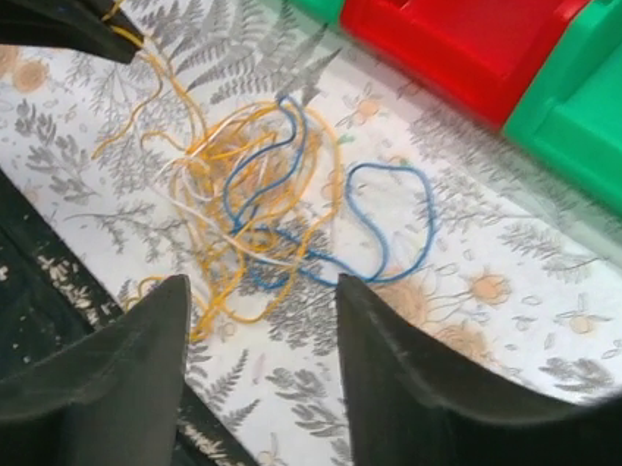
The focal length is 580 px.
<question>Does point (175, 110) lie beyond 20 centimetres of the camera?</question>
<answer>Yes.</answer>
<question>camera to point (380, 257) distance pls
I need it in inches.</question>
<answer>13.1 inches.</answer>
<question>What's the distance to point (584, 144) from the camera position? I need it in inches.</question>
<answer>11.5 inches.</answer>
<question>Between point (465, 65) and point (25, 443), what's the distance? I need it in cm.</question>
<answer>30.7 centimetres.</answer>
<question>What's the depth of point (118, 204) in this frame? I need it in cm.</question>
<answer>37.1 centimetres.</answer>
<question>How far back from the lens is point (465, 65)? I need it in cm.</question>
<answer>31.6 centimetres.</answer>
